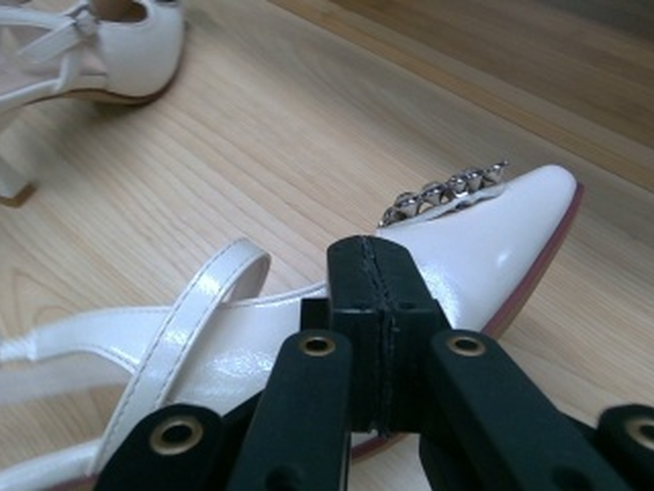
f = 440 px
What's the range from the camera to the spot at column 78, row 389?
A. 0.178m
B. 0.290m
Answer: A.
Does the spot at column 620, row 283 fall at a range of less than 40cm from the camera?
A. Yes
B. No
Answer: A.
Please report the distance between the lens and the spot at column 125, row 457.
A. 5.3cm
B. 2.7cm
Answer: A.
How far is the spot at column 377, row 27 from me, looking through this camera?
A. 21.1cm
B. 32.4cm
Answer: B.
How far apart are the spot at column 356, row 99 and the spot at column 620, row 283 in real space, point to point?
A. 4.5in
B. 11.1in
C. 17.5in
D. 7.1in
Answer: D.
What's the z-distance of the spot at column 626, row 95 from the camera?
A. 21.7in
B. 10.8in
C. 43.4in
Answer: B.
